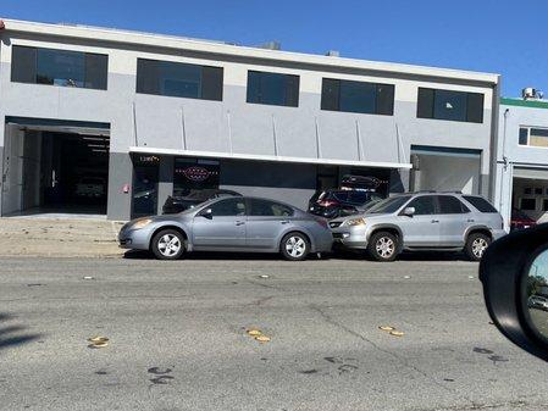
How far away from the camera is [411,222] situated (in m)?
15.8

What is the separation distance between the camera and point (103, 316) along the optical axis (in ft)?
24.8

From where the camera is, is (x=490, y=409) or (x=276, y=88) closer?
(x=490, y=409)

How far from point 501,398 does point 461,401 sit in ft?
1.21

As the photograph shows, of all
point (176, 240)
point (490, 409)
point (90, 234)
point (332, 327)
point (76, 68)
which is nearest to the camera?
point (490, 409)

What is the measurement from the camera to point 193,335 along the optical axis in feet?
22.2

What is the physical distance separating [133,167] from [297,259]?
37.8 ft

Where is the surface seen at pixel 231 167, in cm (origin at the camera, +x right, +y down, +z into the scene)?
(-170, -150, 2578)

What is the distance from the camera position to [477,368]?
5973mm

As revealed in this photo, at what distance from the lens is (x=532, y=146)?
30526 mm

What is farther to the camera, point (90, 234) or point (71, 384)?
point (90, 234)

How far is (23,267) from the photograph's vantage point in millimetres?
11922

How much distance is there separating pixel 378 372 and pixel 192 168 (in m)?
20.3

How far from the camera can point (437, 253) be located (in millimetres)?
18431

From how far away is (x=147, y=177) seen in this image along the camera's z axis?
81.8ft

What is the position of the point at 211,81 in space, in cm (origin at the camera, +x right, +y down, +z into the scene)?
(-244, -489, 2546)

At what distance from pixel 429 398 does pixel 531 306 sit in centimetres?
288

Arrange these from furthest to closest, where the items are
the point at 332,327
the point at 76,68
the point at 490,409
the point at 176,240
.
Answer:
the point at 76,68, the point at 176,240, the point at 332,327, the point at 490,409

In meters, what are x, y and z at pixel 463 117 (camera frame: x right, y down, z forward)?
(8.30, -3.85, 28.56)

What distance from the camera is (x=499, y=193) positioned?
2998cm

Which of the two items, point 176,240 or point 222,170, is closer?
point 176,240

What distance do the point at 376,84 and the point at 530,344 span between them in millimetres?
25615

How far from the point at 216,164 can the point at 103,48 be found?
20.0 ft
